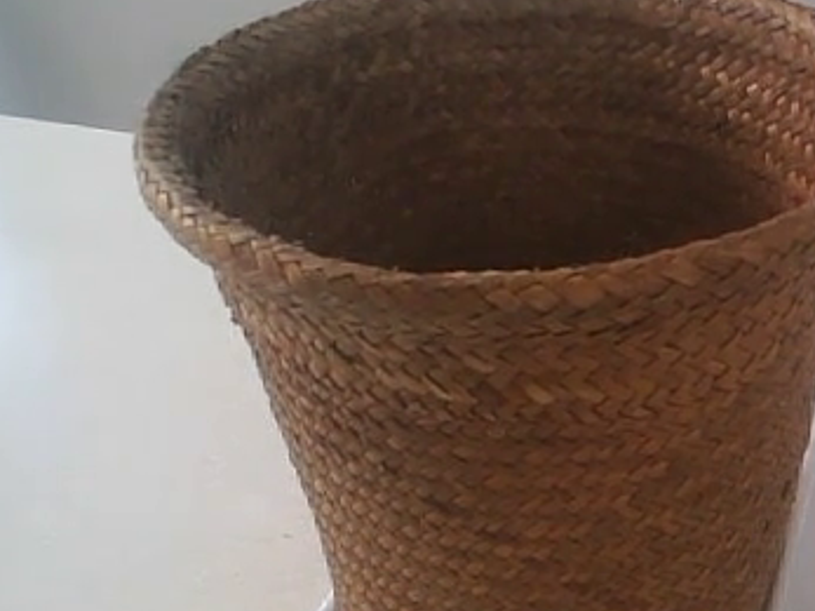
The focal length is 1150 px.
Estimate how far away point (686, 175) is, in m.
0.51
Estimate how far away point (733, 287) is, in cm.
31.4
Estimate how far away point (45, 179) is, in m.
0.86
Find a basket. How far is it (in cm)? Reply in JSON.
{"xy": [527, 222], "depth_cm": 54.6}
